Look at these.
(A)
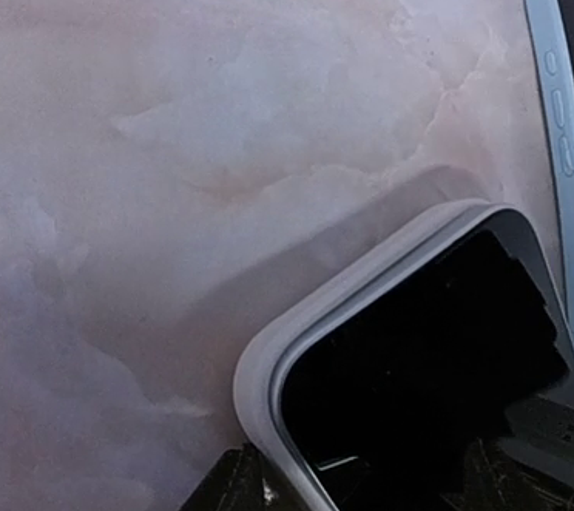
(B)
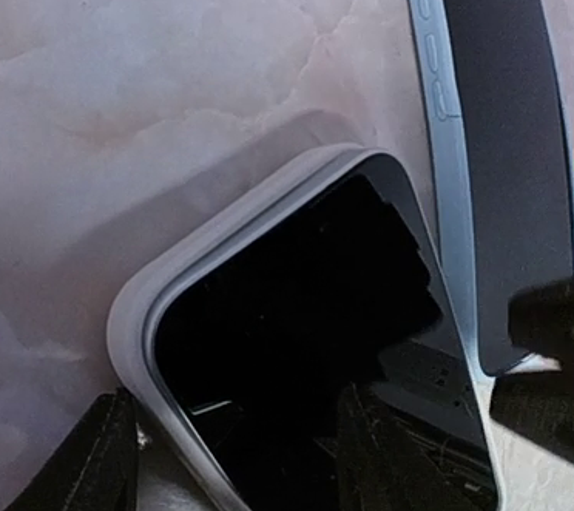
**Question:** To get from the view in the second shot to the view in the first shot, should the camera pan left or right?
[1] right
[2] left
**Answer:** [2]

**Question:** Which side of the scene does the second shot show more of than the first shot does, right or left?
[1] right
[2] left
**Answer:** [1]

